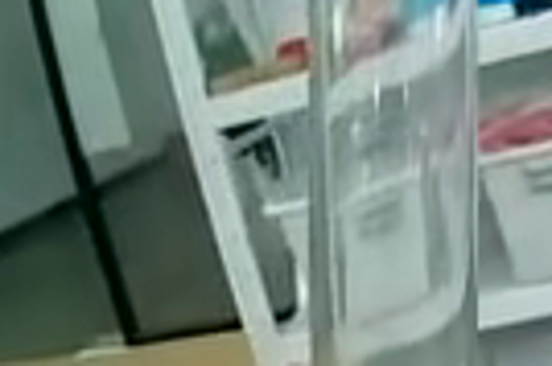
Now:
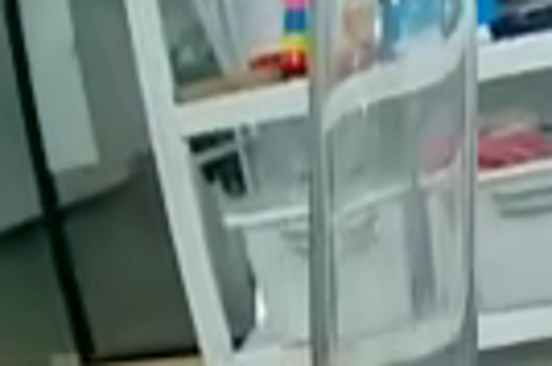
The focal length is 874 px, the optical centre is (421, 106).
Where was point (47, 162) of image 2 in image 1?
[79, 144]
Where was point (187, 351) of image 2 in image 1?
[230, 327]
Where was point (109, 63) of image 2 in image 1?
[136, 45]
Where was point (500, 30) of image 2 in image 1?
[523, 6]
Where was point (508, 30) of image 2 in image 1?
[531, 5]
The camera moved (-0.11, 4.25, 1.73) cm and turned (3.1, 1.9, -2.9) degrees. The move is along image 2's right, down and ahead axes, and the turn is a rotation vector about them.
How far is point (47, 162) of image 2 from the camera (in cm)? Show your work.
In image 1: (79, 144)
Lens distortion: too large to triangulate
Estimated depth ≈ 327.7 cm
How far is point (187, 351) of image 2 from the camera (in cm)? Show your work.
In image 1: (230, 327)
Lens distortion: too large to triangulate
Estimated depth ≈ 328.8 cm
